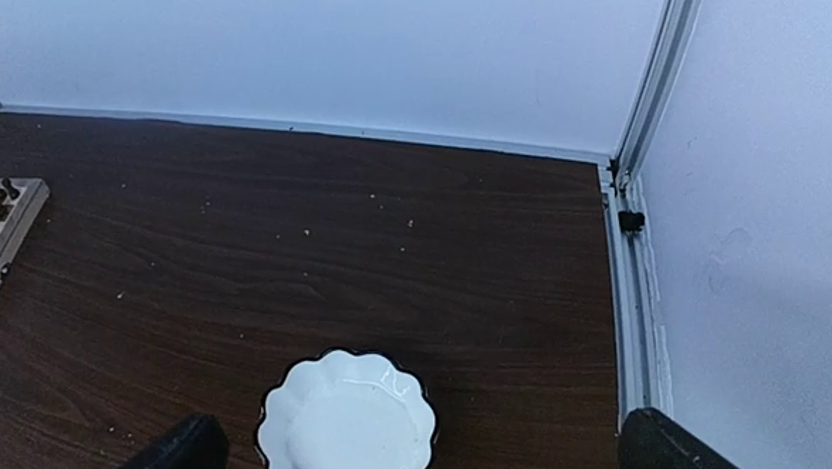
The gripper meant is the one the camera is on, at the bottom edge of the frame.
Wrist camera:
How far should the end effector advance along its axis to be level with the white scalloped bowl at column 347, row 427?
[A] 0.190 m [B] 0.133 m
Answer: A
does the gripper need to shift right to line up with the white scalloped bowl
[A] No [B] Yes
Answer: A
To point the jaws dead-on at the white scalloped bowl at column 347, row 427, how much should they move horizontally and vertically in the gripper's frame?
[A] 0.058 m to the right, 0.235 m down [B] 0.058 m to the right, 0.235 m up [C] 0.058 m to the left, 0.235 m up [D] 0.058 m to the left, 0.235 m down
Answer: D
